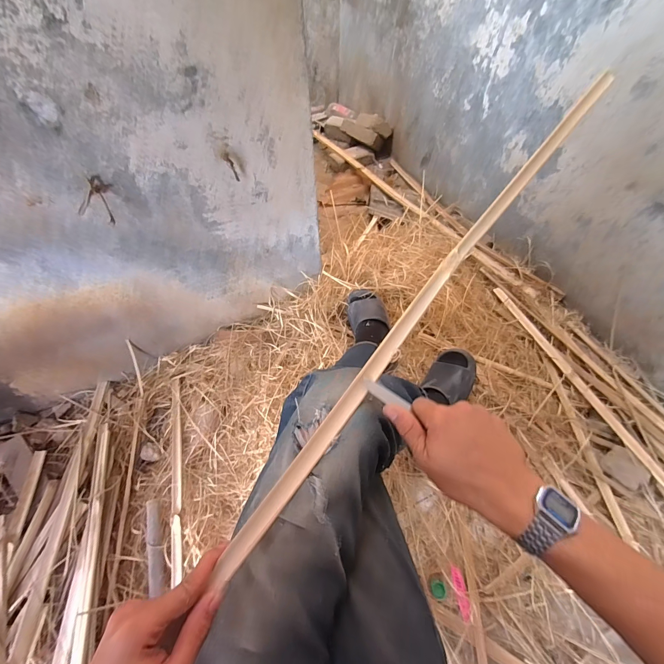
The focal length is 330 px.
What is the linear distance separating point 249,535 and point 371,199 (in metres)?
1.330

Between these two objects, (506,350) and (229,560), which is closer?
(229,560)

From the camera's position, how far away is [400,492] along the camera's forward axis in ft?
2.602

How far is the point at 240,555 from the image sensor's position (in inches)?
12.23

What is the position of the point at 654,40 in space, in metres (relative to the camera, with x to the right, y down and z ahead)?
(0.682, -0.616, 0.692)

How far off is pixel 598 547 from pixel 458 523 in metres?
0.567

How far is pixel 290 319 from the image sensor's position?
3.288 feet

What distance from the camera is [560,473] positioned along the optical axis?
767 mm

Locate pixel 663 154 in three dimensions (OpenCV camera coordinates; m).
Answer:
(0.745, -0.399, 0.737)

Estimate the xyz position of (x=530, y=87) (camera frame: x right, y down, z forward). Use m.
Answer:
(0.574, -0.706, 0.947)

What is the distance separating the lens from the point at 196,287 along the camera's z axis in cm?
87.9

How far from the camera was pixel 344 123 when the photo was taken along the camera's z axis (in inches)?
64.22

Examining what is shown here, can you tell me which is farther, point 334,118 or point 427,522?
point 334,118

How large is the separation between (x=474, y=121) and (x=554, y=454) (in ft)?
3.622

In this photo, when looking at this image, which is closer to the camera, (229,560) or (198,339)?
(229,560)

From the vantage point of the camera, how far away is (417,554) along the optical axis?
72.2 cm

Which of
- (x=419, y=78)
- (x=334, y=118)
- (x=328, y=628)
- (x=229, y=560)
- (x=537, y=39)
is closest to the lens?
(x=229, y=560)

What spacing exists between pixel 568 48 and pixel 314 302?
0.925 metres

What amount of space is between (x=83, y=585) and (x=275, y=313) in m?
0.762

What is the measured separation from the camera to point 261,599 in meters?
0.326

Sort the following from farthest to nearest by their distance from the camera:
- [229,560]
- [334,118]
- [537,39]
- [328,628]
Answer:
1. [334,118]
2. [537,39]
3. [328,628]
4. [229,560]

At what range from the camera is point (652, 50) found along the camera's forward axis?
2.295 feet

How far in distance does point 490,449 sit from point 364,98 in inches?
77.80
